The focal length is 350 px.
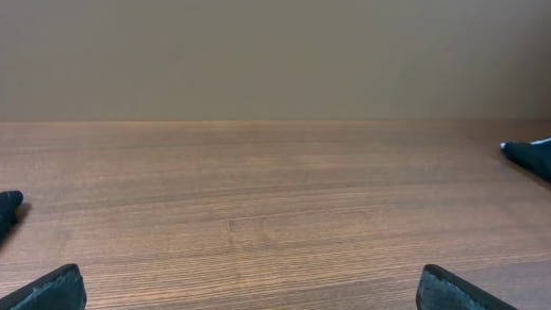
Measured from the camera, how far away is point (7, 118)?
0.523m

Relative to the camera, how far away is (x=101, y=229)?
34.5 centimetres

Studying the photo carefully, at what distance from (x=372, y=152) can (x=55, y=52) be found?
1.695 feet

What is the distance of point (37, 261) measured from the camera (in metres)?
0.298

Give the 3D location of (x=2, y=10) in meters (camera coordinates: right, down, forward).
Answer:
(-0.377, -0.201, 0.453)

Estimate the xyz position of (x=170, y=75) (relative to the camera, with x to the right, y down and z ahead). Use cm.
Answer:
(-17.2, -13.1, 55.8)

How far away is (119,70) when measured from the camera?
53.3 cm

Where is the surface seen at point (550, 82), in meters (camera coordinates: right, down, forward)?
(0.590, -0.156, 0.775)

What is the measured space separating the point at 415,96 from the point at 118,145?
1.834 ft

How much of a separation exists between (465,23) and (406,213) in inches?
16.37

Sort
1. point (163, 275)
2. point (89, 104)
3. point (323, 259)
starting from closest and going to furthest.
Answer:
point (163, 275) → point (323, 259) → point (89, 104)

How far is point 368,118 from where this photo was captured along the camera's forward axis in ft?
2.302

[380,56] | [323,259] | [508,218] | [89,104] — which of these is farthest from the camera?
[380,56]

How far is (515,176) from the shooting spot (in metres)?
0.564

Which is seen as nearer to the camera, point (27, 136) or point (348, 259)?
point (348, 259)

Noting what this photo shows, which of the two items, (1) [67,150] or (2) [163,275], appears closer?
(2) [163,275]

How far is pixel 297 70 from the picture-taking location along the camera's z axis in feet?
2.003

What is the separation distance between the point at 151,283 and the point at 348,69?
0.494m

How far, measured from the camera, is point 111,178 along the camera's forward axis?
0.425 m

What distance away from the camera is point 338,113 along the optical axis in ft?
2.224

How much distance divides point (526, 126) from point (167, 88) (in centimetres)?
75.9

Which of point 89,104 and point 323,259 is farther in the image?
point 89,104

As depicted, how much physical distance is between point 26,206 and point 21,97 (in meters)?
0.243
